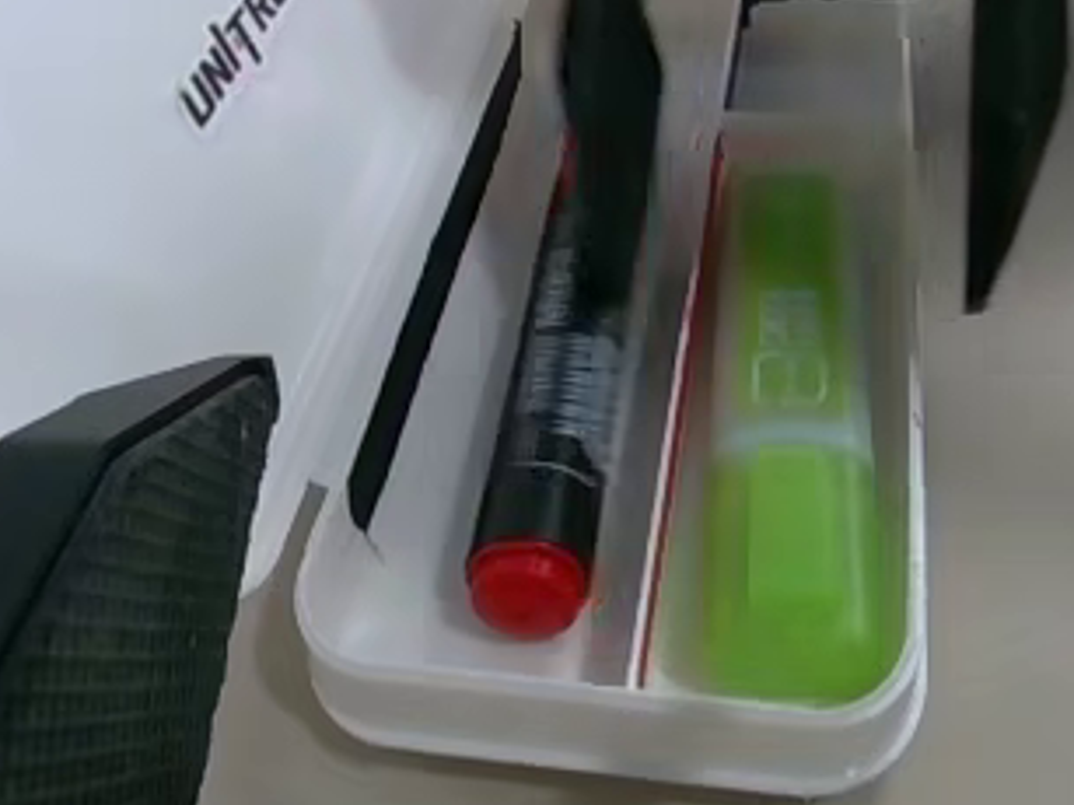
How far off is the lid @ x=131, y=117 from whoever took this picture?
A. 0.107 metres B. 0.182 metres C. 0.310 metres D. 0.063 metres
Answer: B.
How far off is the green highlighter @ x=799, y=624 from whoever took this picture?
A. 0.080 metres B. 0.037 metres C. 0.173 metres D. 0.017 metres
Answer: C.
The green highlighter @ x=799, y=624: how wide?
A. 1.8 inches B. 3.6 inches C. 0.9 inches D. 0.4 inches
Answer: C.
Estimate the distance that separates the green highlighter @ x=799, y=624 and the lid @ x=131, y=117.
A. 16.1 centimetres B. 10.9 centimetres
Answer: B.
